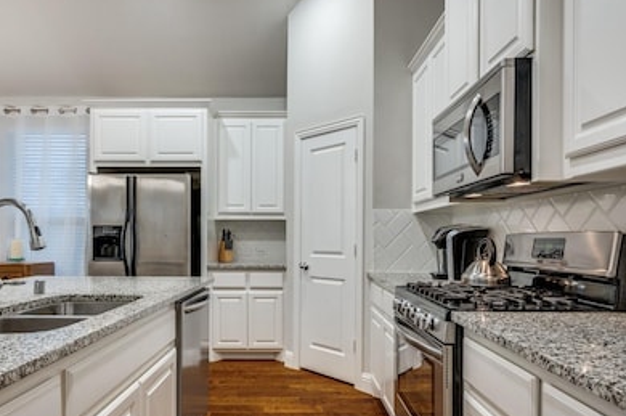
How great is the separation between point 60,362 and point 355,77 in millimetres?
2987

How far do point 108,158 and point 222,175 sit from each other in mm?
1203

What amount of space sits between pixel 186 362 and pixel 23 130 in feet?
14.3

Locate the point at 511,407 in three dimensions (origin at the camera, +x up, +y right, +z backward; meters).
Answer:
(-0.50, 0.49, -1.06)

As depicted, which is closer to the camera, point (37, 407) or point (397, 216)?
point (37, 407)

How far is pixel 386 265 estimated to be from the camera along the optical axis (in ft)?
10.6

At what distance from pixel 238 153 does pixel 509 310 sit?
3628mm

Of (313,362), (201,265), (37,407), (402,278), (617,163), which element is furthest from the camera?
(201,265)

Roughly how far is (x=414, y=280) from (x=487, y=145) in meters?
1.29

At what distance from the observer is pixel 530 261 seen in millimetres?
1924

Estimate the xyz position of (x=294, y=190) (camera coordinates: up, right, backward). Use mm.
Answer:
(144, -171, -3798)

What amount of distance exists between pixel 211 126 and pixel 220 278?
162 cm

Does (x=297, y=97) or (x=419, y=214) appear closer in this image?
(x=419, y=214)

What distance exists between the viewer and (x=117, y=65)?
4.75 m

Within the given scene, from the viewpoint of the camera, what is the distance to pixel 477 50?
1907 mm

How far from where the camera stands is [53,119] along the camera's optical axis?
5.01 m

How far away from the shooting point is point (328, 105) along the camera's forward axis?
3.67m

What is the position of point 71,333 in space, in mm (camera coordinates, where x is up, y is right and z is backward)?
(-318, -614, -1047)

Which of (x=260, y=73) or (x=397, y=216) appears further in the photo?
(x=260, y=73)

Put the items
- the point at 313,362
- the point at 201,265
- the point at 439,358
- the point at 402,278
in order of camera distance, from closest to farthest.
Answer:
the point at 439,358 → the point at 402,278 → the point at 313,362 → the point at 201,265

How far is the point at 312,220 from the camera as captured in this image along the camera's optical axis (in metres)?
3.66

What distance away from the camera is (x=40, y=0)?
4145 millimetres

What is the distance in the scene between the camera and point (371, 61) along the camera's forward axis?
3.36 m
